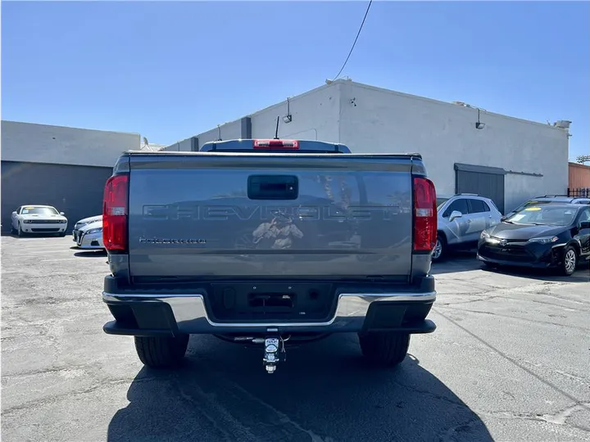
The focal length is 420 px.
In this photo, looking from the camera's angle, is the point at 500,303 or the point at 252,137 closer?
the point at 500,303

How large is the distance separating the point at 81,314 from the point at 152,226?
3848mm

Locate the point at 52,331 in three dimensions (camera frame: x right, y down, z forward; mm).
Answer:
(-2916, 1333, 5090)

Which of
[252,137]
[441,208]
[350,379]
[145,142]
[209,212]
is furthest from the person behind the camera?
[145,142]

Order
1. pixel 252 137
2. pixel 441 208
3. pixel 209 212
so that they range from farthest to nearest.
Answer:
pixel 252 137, pixel 441 208, pixel 209 212

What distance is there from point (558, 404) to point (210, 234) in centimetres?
293

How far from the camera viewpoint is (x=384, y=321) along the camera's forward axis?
2895mm

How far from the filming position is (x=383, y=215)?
9.61 feet

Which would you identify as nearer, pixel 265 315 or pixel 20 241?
pixel 265 315

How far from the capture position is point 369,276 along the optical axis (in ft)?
9.78

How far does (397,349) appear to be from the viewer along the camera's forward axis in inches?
146

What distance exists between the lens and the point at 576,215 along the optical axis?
32.2 ft

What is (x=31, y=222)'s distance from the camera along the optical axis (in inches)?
811

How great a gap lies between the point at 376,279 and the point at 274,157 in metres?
1.12

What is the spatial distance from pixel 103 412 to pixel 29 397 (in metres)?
0.74

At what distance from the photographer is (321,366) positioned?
396cm

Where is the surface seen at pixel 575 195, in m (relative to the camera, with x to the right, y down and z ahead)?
(15.40, -1.42, 23.27)

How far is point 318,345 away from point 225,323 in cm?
199

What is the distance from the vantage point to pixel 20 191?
2573 centimetres

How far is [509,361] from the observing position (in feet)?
13.6

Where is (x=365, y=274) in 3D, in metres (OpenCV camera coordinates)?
(0.49, 0.38, 2.97)

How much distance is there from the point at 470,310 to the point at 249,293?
172 inches

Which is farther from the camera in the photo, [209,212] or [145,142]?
[145,142]
